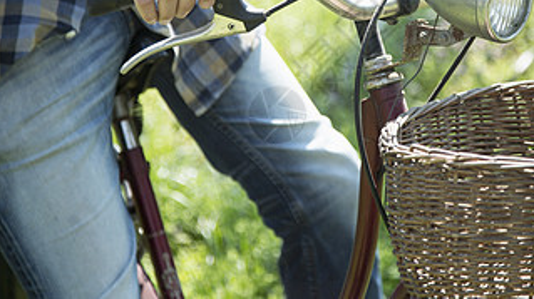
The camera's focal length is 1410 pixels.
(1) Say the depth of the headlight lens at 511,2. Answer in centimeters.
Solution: 113.2 centimeters
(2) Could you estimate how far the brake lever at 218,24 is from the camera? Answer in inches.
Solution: 44.5 inches
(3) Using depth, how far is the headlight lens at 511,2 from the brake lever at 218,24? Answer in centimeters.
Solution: 23.5 centimeters
